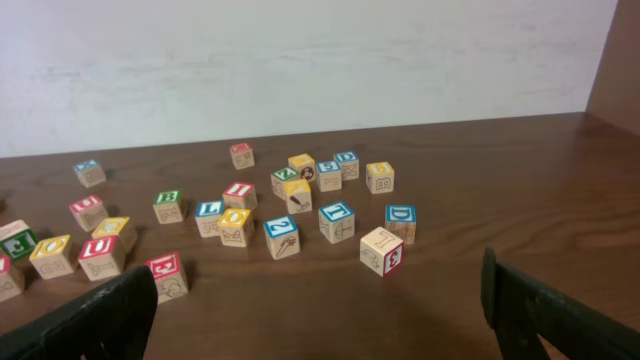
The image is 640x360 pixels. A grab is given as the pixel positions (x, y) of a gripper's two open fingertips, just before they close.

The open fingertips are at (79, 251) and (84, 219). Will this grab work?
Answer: No

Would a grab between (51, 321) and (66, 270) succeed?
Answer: No

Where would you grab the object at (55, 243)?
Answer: [[32, 270], [88, 256]]

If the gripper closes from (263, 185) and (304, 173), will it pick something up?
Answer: No

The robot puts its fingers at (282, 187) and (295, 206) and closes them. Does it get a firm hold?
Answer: No

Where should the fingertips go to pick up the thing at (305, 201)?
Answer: [[269, 184], [297, 215]]

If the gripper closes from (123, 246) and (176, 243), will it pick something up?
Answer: No

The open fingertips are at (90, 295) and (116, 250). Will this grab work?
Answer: No

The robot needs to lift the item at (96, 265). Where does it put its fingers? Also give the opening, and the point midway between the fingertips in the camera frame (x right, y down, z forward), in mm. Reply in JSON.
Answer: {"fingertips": [[82, 274], [128, 263]], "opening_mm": 44, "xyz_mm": [-217, 93, 331]}

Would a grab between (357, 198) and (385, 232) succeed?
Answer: No

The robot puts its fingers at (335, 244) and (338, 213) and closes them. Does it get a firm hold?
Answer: Yes

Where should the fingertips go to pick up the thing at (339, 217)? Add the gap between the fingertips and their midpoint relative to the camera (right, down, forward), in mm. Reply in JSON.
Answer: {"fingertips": [[314, 235], [357, 220]], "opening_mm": 53, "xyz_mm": [22, 55, 365]}

